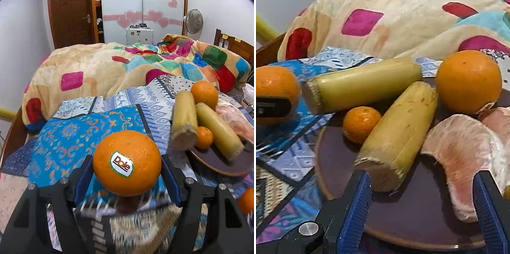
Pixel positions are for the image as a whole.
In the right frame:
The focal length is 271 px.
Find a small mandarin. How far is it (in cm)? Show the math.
Position in the image: (361, 124)
Edge pixels: (346, 139), (370, 106)
Apparent span = √((370 − 346)² + (139 − 106)²) = 41 px
Actual span ≈ 3.3 cm
Distance from the camera = focal length × actual span / apparent span = 271 × 3.3 / 41 = 21.8 cm
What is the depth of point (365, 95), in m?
0.232
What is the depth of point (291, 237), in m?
0.071
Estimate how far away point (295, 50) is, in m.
0.674
